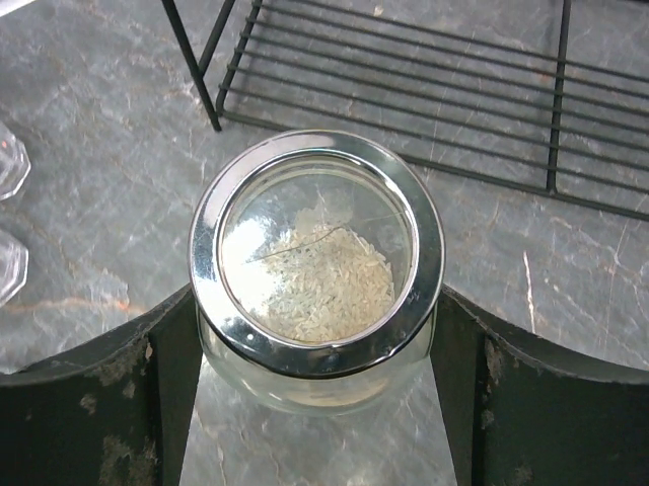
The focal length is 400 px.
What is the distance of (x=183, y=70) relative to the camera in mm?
271

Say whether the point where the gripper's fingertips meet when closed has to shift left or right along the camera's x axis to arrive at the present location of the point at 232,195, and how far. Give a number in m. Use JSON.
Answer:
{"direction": "left", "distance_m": 0.026}

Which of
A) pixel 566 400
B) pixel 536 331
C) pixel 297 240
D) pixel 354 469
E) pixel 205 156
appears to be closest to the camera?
pixel 566 400

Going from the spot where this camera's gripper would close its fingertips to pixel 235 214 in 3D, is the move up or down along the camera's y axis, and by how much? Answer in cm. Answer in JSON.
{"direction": "up", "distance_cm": 2.8}

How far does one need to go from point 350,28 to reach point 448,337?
244 mm

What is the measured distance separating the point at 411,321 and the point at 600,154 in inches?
9.18

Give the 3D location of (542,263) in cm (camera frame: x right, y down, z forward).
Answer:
(13.4, 1.2, 24.1)

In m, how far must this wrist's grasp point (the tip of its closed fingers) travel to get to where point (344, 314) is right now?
0.03

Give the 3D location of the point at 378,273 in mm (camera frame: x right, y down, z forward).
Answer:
(17, 9, 122)

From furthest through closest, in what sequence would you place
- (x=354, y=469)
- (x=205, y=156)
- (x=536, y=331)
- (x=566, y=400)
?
(x=205, y=156) → (x=536, y=331) → (x=354, y=469) → (x=566, y=400)

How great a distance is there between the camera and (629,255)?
0.24 meters

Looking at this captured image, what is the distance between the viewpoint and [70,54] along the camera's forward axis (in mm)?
272

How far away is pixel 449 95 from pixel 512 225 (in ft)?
0.32

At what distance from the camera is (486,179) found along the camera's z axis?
0.25 metres

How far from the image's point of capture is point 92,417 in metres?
0.07

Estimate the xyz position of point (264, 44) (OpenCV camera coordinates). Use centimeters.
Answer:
(-4.1, -14.0, 27.6)

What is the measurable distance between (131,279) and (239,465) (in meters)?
0.12

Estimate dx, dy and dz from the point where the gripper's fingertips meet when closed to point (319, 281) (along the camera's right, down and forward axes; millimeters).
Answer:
(1, -7, -28)

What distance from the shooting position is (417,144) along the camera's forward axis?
259 millimetres

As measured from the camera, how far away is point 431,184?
253 mm

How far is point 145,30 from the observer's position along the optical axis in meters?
0.28

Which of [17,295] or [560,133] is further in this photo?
[560,133]

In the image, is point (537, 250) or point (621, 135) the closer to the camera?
point (537, 250)

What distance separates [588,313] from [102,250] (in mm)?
292

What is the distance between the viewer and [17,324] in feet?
0.73

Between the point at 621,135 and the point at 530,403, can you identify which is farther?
the point at 621,135

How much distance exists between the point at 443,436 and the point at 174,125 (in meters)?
0.25
